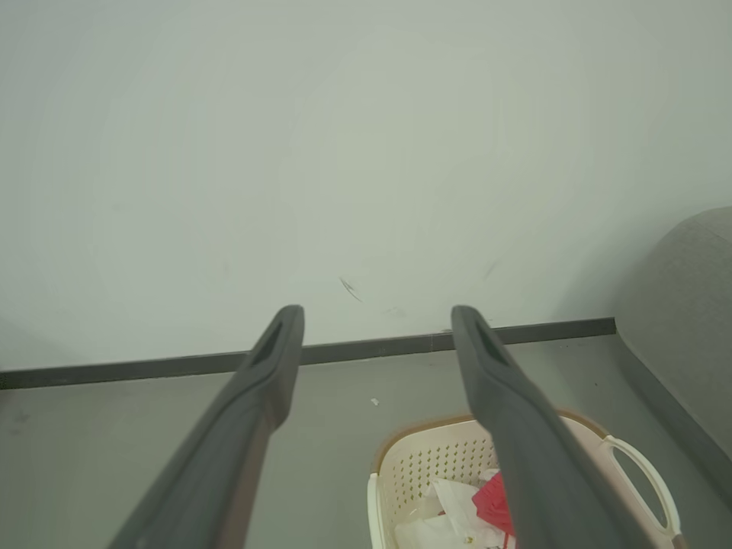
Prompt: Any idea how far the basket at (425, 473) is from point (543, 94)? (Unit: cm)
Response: Approximately 53 centimeters.

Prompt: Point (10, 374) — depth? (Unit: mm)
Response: Approximately 719 millimeters.

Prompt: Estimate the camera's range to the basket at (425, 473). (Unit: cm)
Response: Approximately 47 centimeters.

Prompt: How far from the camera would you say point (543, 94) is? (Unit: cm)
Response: Approximately 50 centimeters.

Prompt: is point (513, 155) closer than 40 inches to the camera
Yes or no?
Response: Yes.

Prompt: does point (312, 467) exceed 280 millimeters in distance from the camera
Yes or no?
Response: Yes.

